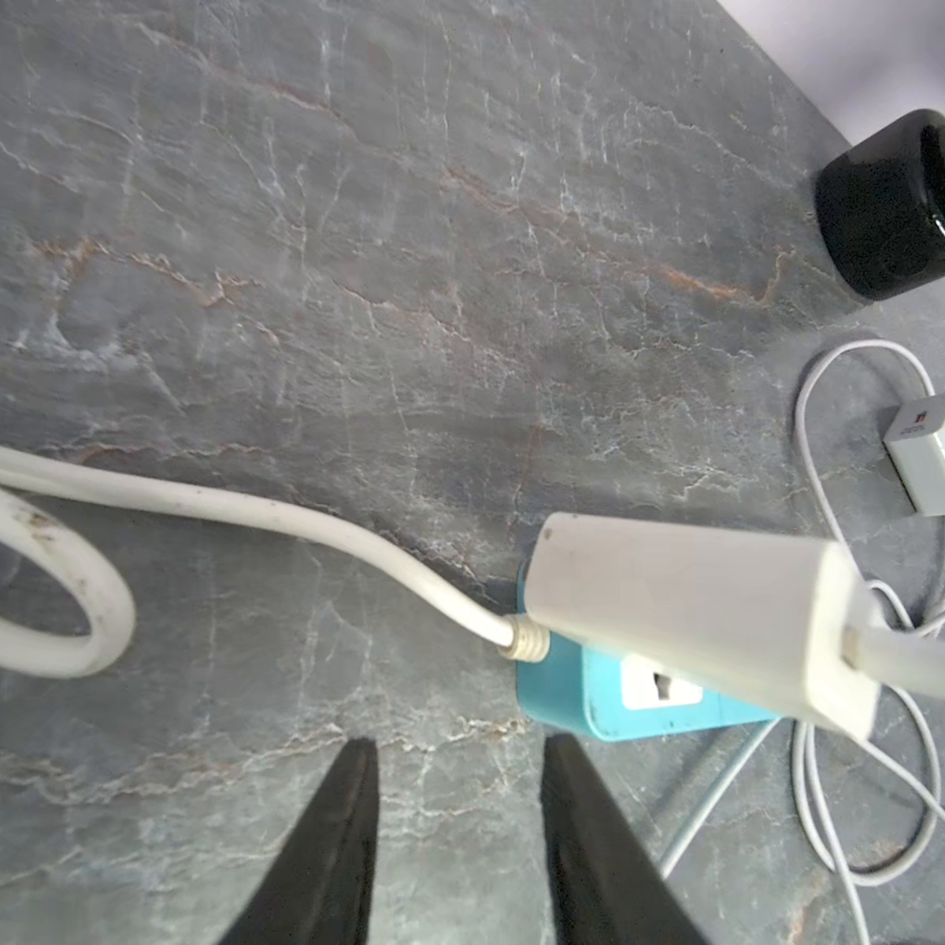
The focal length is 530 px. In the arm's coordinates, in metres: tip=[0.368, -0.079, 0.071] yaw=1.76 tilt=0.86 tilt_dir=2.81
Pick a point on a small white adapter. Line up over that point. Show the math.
Small white adapter: at (934, 444)
Spot straight below the gripper: (343, 713)
Offset right in the image ≈ 0.328 m
Offset up in the image ≈ 0.108 m
Image right, in the arm's axes = (cos(yaw), sin(yaw)) = (cos(1.76), sin(1.76)) = (-0.188, 0.982)
Image up, in the arm's axes = (-sin(yaw), cos(yaw)) = (-0.982, -0.188)
Move = offset right × image right + offset up × image up = 0.328 × (-0.188, 0.982) + 0.108 × (-0.982, -0.188) = (-0.168, 0.302) m
New position = tip + move = (0.368, -0.079) + (-0.168, 0.302) = (0.200, 0.223) m
Length of the move = √((-0.168)² + 0.302²) = 0.346 m
Already lined up (within 0.02 m)? 0.346 ≥ 0.02, so no
